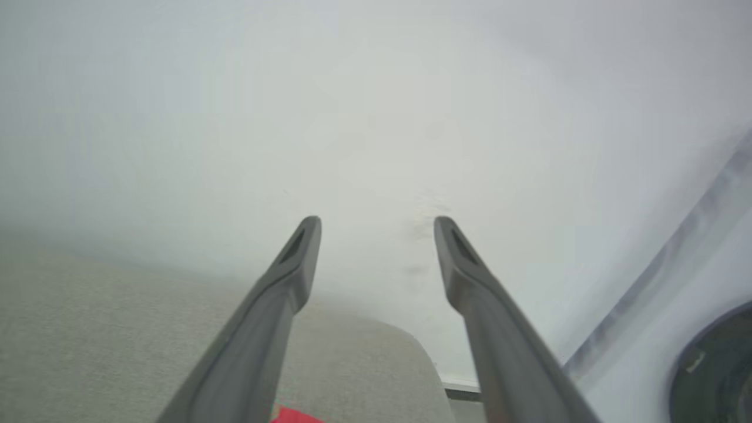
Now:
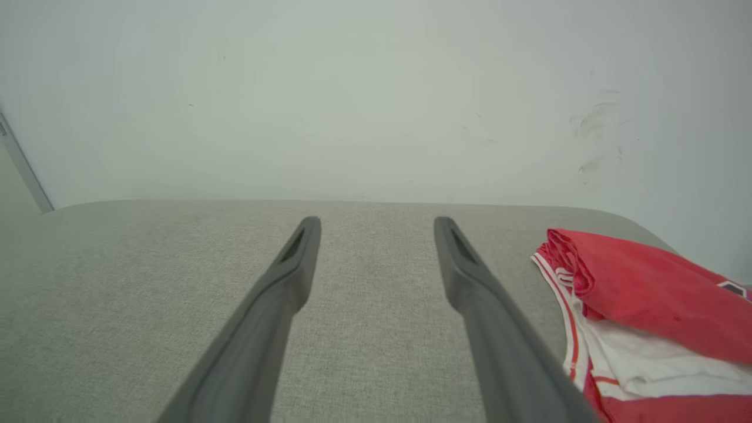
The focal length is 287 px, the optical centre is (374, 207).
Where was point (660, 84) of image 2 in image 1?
[489, 218]
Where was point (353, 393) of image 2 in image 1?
out of view
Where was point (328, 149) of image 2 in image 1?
[121, 181]
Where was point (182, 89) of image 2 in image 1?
out of view
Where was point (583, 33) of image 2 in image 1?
[433, 150]
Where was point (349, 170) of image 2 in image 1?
[147, 213]
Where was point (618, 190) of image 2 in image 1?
[438, 301]
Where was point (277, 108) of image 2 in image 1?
[55, 109]
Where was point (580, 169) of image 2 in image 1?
[408, 275]
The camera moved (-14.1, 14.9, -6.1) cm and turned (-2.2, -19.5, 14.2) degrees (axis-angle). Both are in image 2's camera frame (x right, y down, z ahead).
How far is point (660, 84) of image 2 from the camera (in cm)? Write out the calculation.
Same point in image 1: (489, 218)
Lens distortion: too large to triangulate
Estimated depth: about 49.3 cm
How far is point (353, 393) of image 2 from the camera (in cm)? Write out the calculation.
Same point in image 1: out of view, so can't triangulate
Estimated depth: about 20.0 cm
